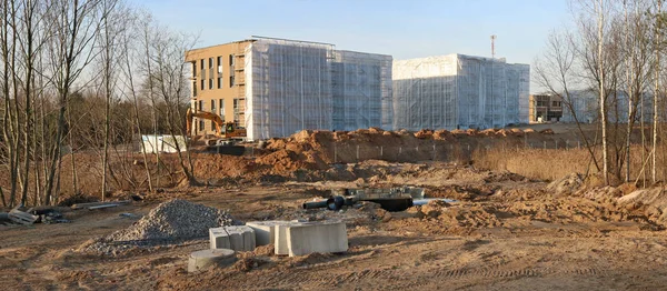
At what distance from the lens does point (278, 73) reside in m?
52.0

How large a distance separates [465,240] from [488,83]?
59.1 meters

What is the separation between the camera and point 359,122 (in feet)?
189

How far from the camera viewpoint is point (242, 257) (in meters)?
9.07

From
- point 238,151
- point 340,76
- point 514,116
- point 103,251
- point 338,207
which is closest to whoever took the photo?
point 103,251

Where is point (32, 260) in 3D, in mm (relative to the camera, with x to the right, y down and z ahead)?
(-4820, 1844, 10406)

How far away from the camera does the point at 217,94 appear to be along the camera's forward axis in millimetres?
63094

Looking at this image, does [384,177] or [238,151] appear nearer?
[384,177]

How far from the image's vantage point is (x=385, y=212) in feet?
48.5

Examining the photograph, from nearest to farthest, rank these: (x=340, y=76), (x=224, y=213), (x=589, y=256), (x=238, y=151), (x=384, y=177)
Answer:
(x=589, y=256)
(x=224, y=213)
(x=384, y=177)
(x=238, y=151)
(x=340, y=76)

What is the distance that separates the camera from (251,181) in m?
26.2

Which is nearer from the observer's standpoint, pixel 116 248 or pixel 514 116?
pixel 116 248

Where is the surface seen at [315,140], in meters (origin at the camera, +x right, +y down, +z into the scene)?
(-1.05, -0.29, 37.16)

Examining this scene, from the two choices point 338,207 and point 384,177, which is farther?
point 384,177

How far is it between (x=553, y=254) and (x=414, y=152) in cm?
3196

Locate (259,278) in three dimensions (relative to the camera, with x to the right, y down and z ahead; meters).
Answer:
(-0.93, 1.66, 8.12)

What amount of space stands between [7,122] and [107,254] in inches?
377

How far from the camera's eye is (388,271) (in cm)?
822

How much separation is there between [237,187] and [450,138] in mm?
23325

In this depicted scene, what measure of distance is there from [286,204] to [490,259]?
9480 mm

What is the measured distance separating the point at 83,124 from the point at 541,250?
21.8 meters

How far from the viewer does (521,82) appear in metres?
71.2

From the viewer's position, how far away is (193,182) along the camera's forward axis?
24.9 meters
